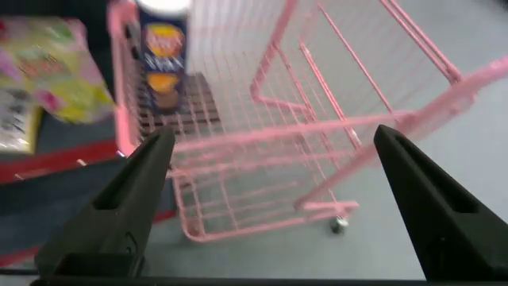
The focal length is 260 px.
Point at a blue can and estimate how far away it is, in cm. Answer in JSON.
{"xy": [163, 14], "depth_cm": 30.7}
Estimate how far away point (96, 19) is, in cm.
62.5
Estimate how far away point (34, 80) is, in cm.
48.2
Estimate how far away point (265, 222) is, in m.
0.978
